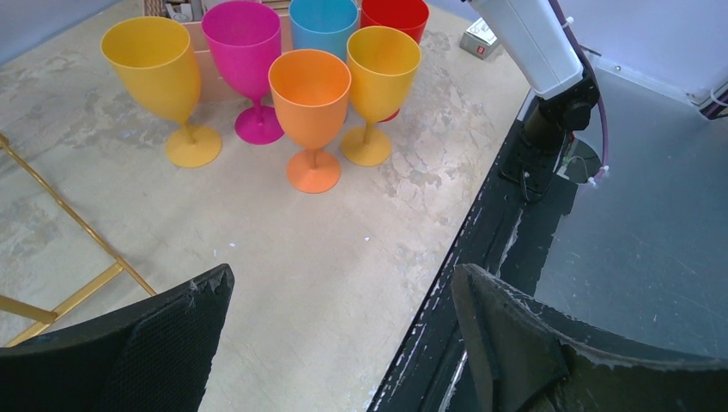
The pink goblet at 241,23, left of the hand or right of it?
Relative to my fingers, the pink goblet at 241,23 is on my left.
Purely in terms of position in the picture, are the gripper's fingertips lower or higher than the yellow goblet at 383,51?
In the picture, the gripper's fingertips appear lower than the yellow goblet at 383,51.
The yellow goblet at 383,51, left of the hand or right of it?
Relative to my fingers, the yellow goblet at 383,51 is on my right.
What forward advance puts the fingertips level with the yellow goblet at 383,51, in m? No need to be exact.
In the gripper's forward direction, the gap from the tips to the yellow goblet at 383,51 measures 0.35m.
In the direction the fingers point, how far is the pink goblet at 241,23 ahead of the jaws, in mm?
The forward offset of the pink goblet at 241,23 from the gripper's fingertips along the approach axis is 371mm.
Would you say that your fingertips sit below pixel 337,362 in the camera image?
No.
